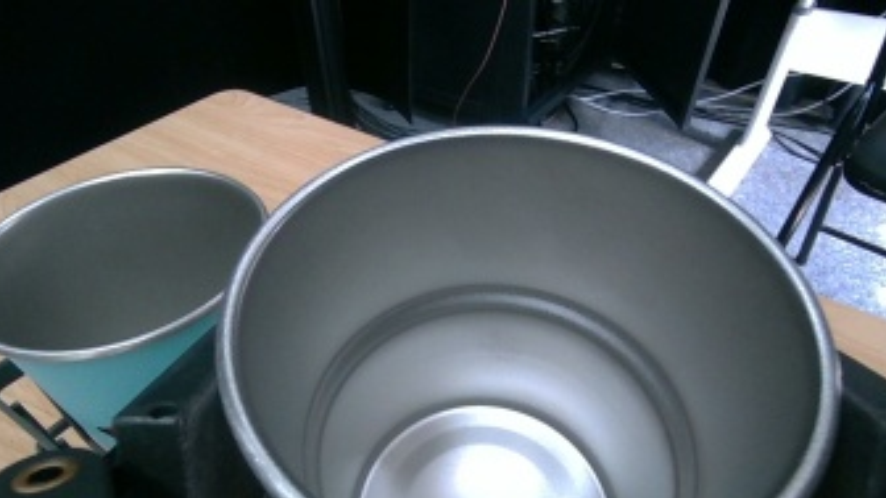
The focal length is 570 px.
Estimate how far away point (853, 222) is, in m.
1.400
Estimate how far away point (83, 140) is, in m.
1.183
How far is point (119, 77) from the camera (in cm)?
119.3
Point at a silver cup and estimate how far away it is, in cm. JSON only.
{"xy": [531, 383], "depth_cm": 12.3}
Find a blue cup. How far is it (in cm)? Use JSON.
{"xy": [101, 299], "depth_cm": 20.0}
